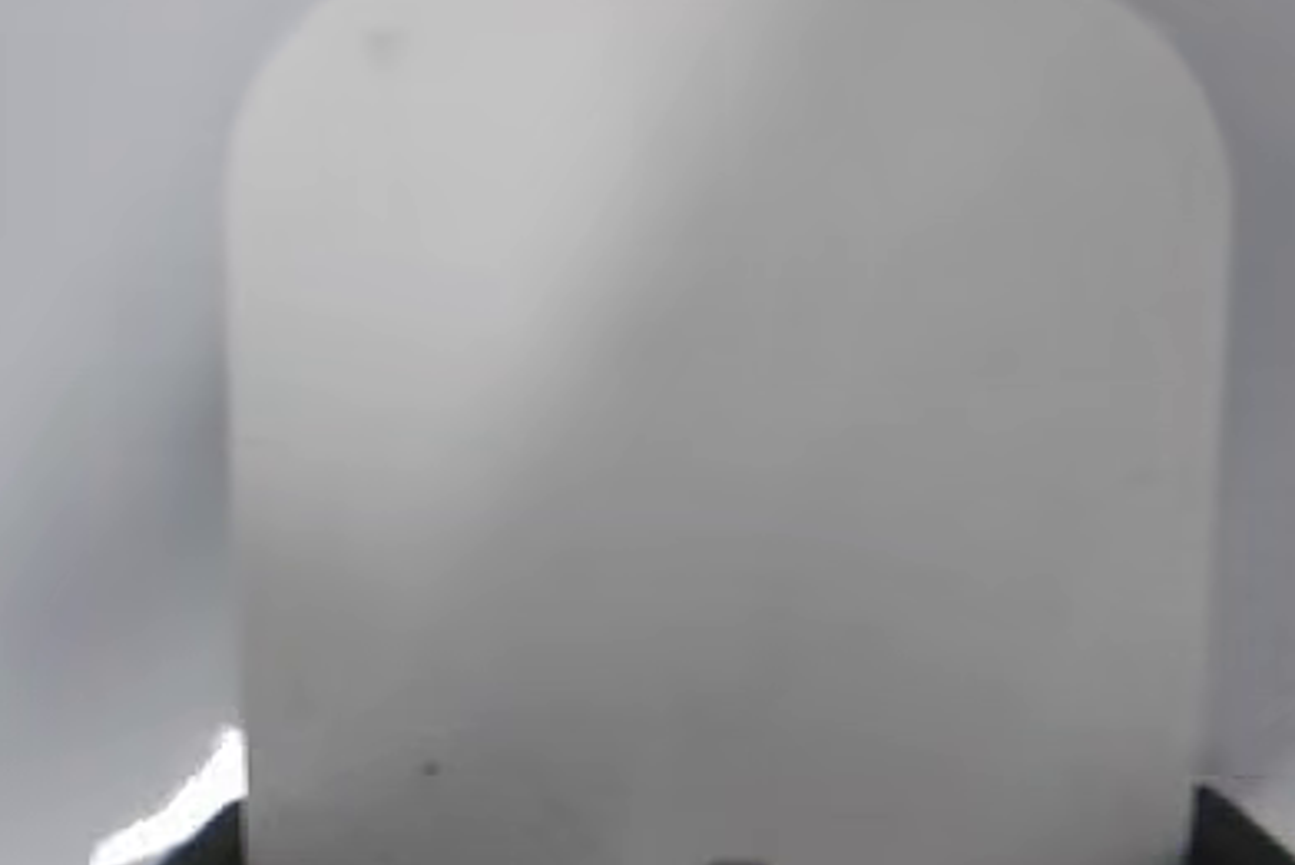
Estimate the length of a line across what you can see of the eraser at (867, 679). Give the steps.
Actual size ≈ 6.3 cm
Opposite edges: (243, 679), (1207, 679)
Apparent size = 1207 - 243 = 964 px
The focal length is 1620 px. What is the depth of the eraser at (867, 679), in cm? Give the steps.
Depth = focal length · actual size / apparent size = 1620 · 6.3 / 964 = 10.6 cm
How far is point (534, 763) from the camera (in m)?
0.106
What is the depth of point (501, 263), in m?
0.101
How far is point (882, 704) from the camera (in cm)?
10.6
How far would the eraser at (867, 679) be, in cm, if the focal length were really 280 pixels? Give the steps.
Depth = focal length · actual size / apparent size = 280 · 6.3 / 964 = 1.8 cm
